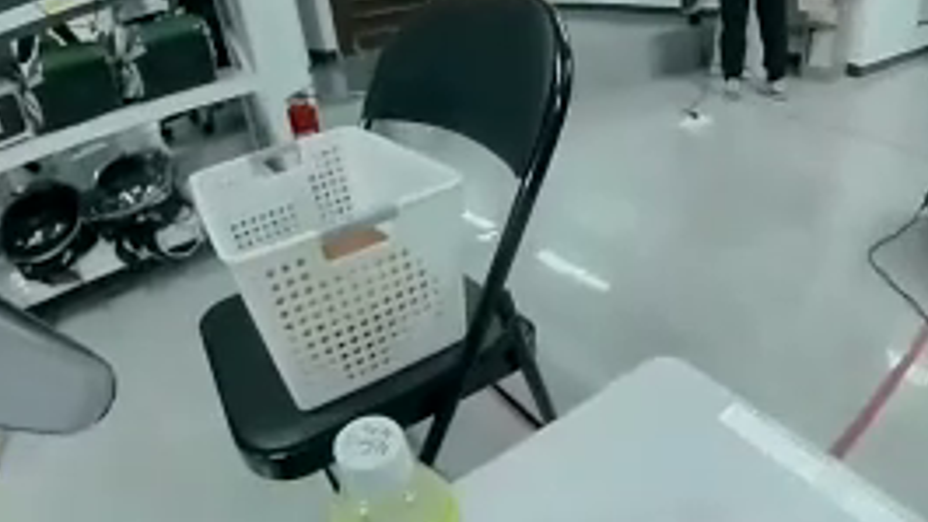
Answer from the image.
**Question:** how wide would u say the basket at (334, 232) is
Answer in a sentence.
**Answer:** The width of the basket at (334, 232) is 0.230 meters.

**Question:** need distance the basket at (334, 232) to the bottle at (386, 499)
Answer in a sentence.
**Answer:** The actual distance between the basket at (334, 232) and the bottle at (386, 499) is close to 0.302 meters.

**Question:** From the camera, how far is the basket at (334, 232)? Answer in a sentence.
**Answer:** In this image, the depth of the basket at (334, 232) is roughly 0.471 meters.

